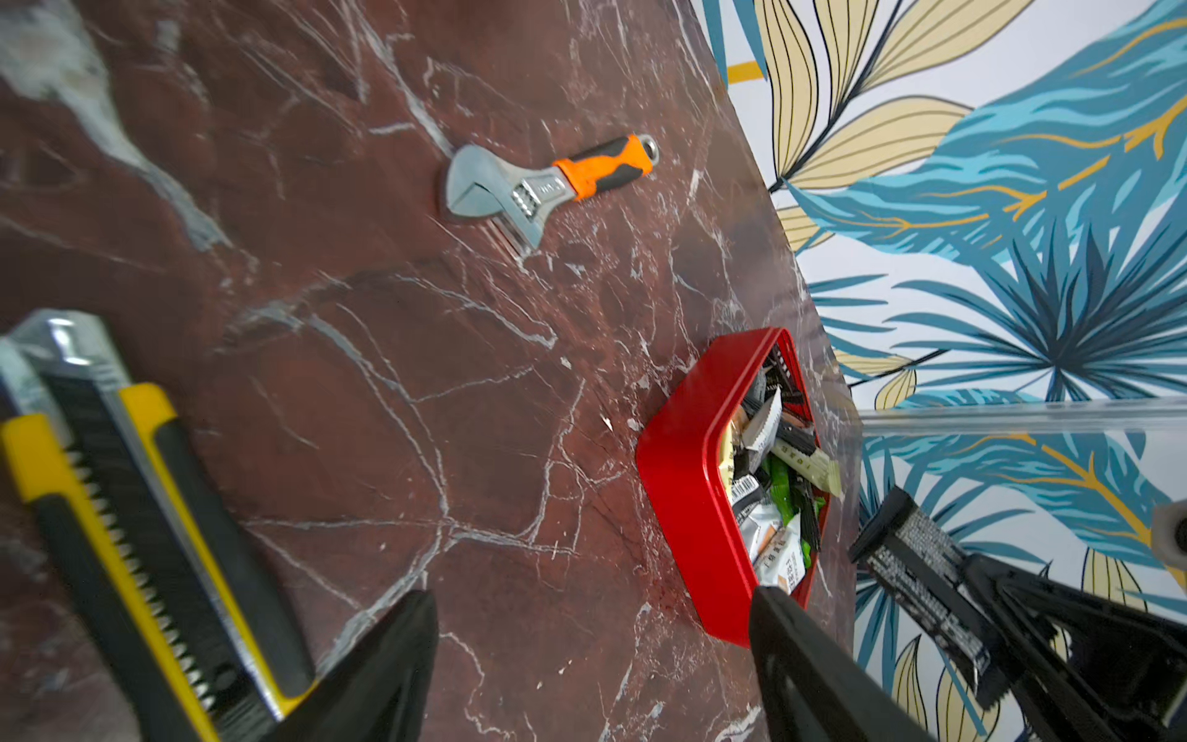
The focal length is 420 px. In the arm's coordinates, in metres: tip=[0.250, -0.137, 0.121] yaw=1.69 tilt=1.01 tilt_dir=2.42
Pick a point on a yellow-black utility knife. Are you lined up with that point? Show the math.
Yellow-black utility knife: pixel (129, 546)
Going straight down, the gripper lands at: (382, 530)
Gap right in the image: about -0.068 m
Gap up in the image: about 0.009 m (as if seen from straight overhead; perspective puts the point's pixel below the landing spot)
Image right, in the arm's axes = (cos(yaw), sin(yaw)) = (cos(1.69), sin(1.69)) = (-0.119, 0.993)
Image up, in the arm's axes = (-sin(yaw), cos(yaw)) = (-0.993, -0.119)
Move = gap right * image right + gap up * image up = -0.068 * (-0.119, 0.993) + 0.009 * (-0.993, -0.119) = (-0.001, -0.069) m
New position = tip + move = (0.250, -0.137) + (-0.001, -0.069) = (0.249, -0.206) m
Length of the move = sqrt((-0.001)^2 + (-0.069)^2) = 0.069 m
Lined up (within 0.02 m)? 0.069 >= 0.02, so no
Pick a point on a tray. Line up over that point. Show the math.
Tray: pixel (681, 487)
Going straight down, the gripper lands at: (382, 530)
Gap right in the image: about 0.169 m
Gap up in the image: about 0.002 m
Image right, in the arm's axes = (cos(yaw), sin(yaw)) = (cos(1.69), sin(1.69)) = (-0.119, 0.993)
Image up, in the arm's axes = (-sin(yaw), cos(yaw)) = (-0.993, -0.119)
Move = gap right * image right + gap up * image up = 0.169 * (-0.119, 0.993) + 0.002 * (-0.993, -0.119) = (-0.022, 0.168) m
New position = tip + move = (0.250, -0.137) + (-0.022, 0.168) = (0.228, 0.031) m
Length of the move = sqrt((-0.022)^2 + 0.168^2) = 0.169 m
Lined up already (within 0.02 m)? 0.169 >= 0.02, so no
